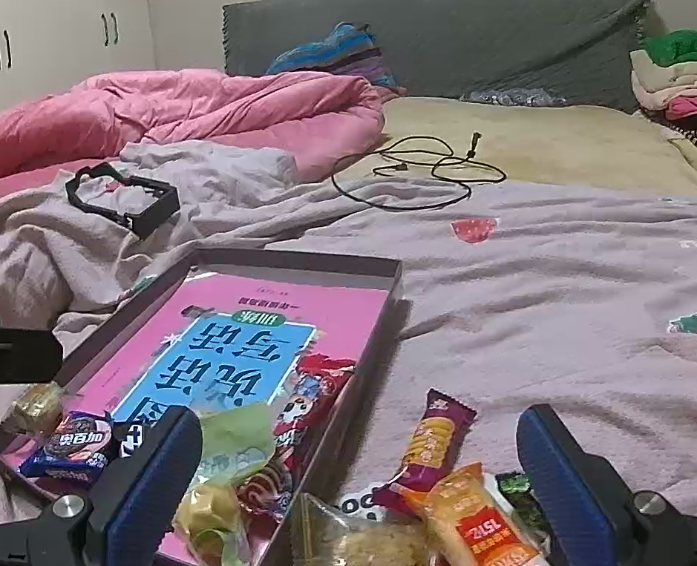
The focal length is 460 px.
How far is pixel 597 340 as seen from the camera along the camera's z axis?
0.31 meters

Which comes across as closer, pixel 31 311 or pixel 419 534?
pixel 419 534

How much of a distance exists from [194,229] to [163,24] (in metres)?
2.81

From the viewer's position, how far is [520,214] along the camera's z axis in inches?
21.59

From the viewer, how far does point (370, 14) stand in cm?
194.6

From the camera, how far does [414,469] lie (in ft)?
0.71

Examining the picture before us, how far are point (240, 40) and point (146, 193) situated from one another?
2106mm

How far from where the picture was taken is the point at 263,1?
2.14 meters

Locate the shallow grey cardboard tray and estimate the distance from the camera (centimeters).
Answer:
(292, 262), 44.2 centimeters

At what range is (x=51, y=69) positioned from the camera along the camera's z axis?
6.428ft

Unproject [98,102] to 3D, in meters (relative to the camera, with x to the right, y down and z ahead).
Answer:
(-0.523, -0.374, 0.792)

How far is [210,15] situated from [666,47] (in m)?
2.51

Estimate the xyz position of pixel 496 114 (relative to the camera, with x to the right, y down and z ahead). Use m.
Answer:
(0.495, -0.567, 1.399)

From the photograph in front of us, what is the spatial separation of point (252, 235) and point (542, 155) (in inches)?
26.28

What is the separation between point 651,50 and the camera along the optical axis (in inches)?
54.85

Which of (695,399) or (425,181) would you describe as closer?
(695,399)

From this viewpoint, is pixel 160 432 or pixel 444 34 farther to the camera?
pixel 444 34

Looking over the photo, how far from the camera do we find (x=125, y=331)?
0.37m
